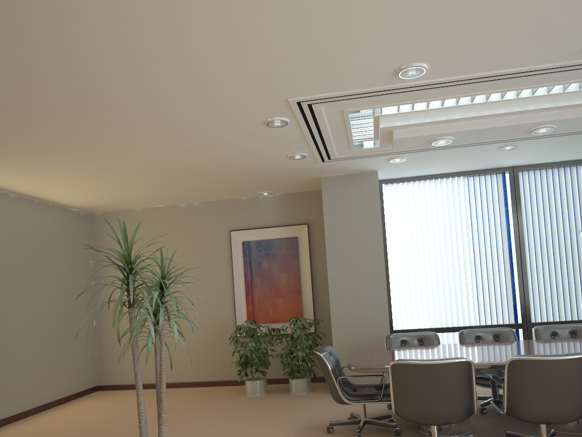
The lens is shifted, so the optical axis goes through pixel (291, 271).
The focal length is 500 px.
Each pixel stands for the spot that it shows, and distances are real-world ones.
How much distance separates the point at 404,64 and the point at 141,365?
659 cm

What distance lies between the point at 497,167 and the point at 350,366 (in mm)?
4325

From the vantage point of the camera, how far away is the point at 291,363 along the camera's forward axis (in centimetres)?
737

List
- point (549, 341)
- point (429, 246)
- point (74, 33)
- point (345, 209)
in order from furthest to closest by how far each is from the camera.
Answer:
1. point (429, 246)
2. point (345, 209)
3. point (549, 341)
4. point (74, 33)

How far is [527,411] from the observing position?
12.5 ft

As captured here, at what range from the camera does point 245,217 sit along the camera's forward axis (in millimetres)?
8191

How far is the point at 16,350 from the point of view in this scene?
6.72 metres

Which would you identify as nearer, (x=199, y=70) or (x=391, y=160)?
(x=199, y=70)

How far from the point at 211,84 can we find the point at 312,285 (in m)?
4.61

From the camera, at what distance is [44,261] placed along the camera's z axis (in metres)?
7.43

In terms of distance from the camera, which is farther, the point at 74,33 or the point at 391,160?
the point at 391,160

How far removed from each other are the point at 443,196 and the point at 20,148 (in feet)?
18.3

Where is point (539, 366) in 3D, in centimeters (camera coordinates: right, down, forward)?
(183, 69, 369)

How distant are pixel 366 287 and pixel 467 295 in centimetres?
165

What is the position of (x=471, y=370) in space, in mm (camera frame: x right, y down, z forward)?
(1400, 762, 3889)

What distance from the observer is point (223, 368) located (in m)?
8.17

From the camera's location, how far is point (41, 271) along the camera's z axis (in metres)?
7.35

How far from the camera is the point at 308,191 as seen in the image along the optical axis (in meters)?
8.03

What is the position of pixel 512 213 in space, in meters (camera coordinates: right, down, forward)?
(3.19, -0.84, 7.23)

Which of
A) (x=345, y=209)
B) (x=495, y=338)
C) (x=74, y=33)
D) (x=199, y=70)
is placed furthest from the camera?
(x=345, y=209)

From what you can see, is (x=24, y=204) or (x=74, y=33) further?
(x=24, y=204)

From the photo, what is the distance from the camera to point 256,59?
11.2 ft

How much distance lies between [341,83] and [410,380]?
239 cm
